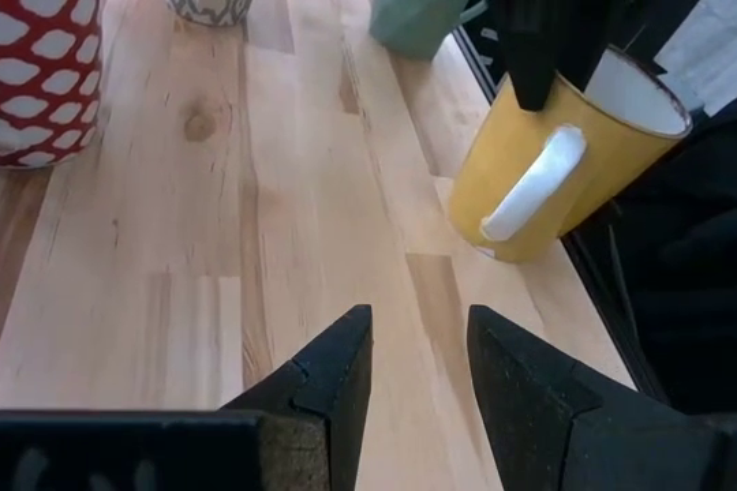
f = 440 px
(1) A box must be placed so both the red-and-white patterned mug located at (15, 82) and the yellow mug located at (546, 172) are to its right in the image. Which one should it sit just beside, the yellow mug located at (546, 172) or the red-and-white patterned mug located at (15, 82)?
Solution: The red-and-white patterned mug.
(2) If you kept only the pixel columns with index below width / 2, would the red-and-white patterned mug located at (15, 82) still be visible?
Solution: Yes.
